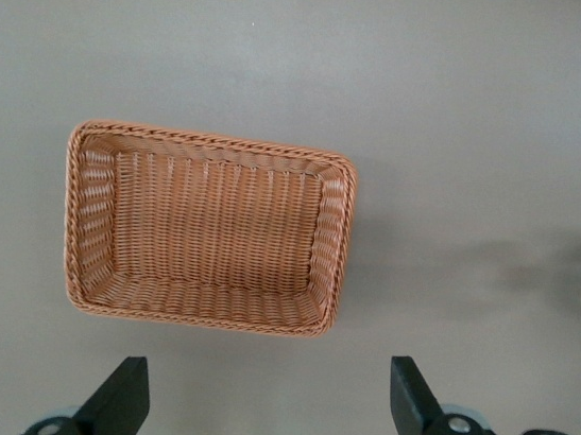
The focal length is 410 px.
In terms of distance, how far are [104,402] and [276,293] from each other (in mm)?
466

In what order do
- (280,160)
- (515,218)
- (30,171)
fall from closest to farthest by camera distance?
1. (280,160)
2. (30,171)
3. (515,218)

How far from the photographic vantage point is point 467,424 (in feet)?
0.338

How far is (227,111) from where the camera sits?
0.529m

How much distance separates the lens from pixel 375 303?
1.955 ft

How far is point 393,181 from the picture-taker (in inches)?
21.91

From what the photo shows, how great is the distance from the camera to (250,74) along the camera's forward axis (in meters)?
0.519

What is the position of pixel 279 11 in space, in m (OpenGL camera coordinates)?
(-0.013, 0.256, -0.504)

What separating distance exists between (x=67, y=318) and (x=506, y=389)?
2.184 feet

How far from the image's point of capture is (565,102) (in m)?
0.540

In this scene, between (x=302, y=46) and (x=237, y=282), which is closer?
(x=302, y=46)

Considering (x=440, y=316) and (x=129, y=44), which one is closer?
(x=129, y=44)

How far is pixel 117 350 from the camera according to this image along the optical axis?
23.56 inches

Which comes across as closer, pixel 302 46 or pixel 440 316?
pixel 302 46

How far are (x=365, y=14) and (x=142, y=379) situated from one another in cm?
49.9

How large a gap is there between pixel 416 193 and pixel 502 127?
14.4cm

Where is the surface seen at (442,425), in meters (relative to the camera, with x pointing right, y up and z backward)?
(0.039, -0.054, -0.105)

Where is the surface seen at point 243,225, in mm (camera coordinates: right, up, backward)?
(-63, -11, -561)

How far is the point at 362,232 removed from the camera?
57.2cm

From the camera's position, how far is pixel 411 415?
0.402ft

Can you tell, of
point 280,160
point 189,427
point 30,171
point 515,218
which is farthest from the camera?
point 189,427

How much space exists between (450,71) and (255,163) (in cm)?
28.1
